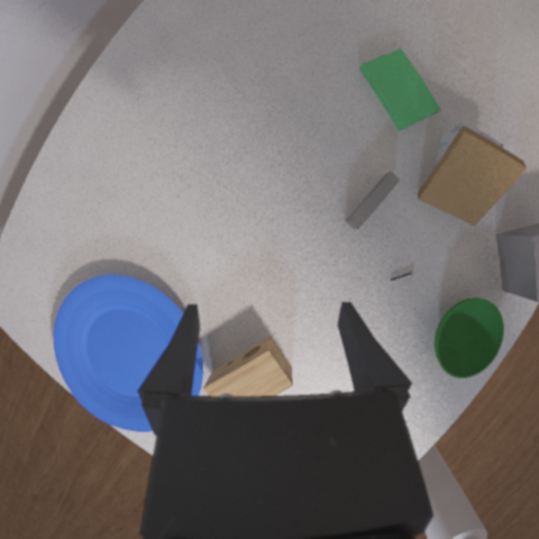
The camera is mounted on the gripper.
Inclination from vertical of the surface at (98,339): 90°
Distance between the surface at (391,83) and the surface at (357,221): 6 inches
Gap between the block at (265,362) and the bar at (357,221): 5 inches
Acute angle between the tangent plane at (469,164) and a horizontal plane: 51°
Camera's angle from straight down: 7°
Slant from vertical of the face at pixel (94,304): 68°
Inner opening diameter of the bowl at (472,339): 3 inches
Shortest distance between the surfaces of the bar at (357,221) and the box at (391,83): 2 inches
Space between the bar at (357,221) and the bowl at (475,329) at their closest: 5 inches
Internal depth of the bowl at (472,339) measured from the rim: 1 inch
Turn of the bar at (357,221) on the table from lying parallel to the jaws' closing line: 48°
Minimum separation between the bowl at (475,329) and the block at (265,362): 6 inches
